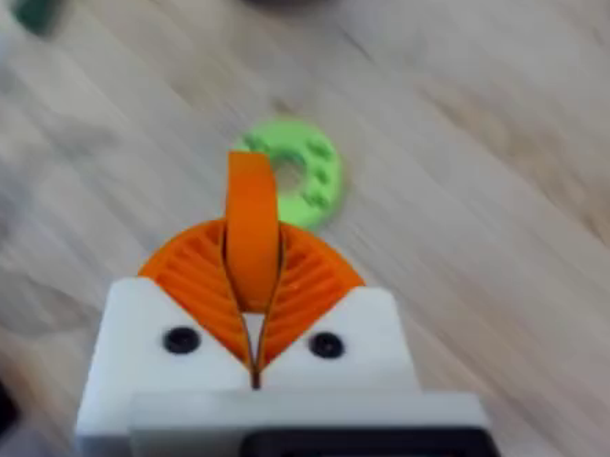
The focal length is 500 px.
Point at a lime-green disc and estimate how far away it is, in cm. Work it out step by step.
Location: (284, 138)
Edge pixels: (268, 121), (328, 217)
Size in the image = sqrt((328 - 268)^2 + (217 - 121)^2) = 113 px
Physical size: about 9.2 cm
Distance = focal length * physical size / size in the image = 500 * 9.2 / 113 = 40.7 cm
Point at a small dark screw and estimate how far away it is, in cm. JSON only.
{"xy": [183, 337], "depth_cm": 11.5}
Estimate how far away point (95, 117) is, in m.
0.45
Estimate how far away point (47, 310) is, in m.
0.42
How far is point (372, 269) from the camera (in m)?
0.39
